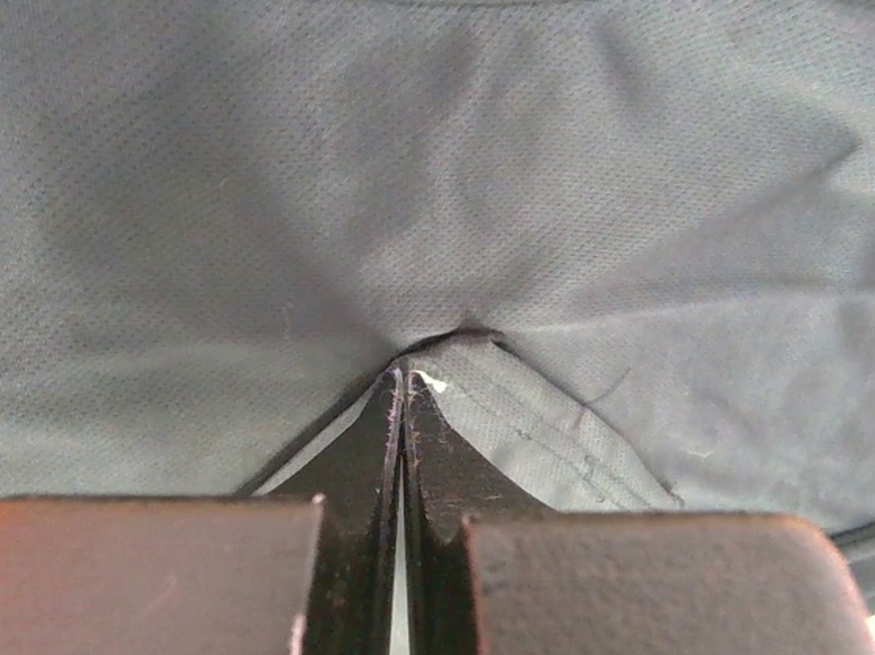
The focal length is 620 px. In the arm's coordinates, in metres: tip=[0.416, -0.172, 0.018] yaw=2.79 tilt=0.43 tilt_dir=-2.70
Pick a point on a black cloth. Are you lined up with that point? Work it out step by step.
Black cloth: pixel (365, 192)
Spot straight below the gripper: (397, 380)
Gap right in the picture ≈ -0.007 m
Gap up in the picture ≈ 0.051 m
Picture right, in the arm's axes = (cos(yaw), sin(yaw)) = (cos(2.79), sin(2.79)) = (-0.939, 0.344)
Picture up, in the arm's axes = (-sin(yaw), cos(yaw)) = (-0.344, -0.939)
Move = gap right × picture right + gap up × picture up = -0.007 × (-0.939, 0.344) + 0.051 × (-0.344, -0.939) = (-0.011, -0.050) m
Goal = tip + move = (0.416, -0.172) + (-0.011, -0.050) = (0.405, -0.222) m
Distance to move = √((-0.011)² + (-0.050)²) = 0.051 m
Lined up (within 0.02 m)? 0.051 ≥ 0.02, so no
